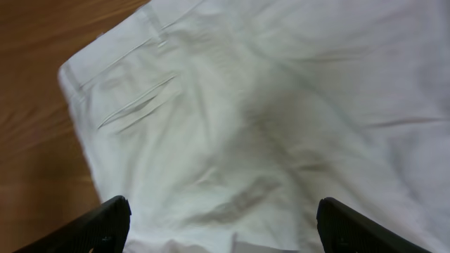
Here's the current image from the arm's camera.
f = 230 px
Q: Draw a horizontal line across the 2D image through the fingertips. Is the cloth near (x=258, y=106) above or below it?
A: The cloth near (x=258, y=106) appears above the fingertips in the 2D image.
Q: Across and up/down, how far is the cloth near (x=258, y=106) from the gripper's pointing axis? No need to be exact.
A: You'd move 4 cm to the right and 2 cm down.
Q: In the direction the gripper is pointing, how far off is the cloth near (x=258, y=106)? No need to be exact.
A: Roughly 19 cm ahead of the tips.
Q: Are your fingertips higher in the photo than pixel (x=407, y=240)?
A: Yes.
